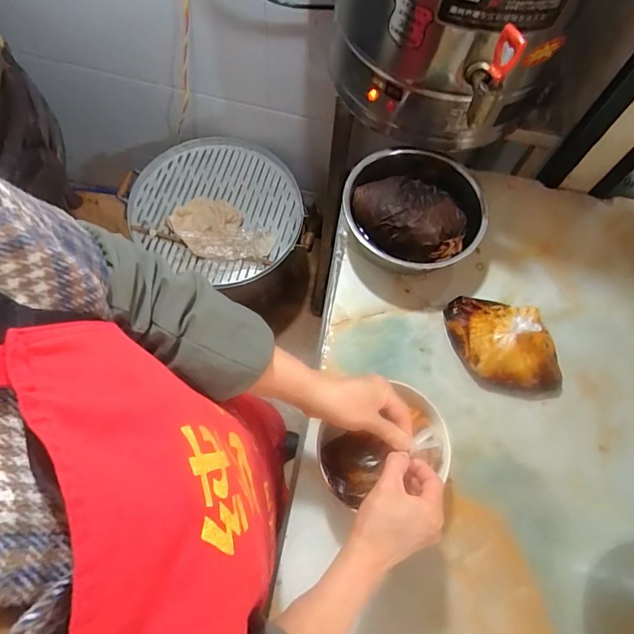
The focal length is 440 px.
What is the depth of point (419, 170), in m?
0.61
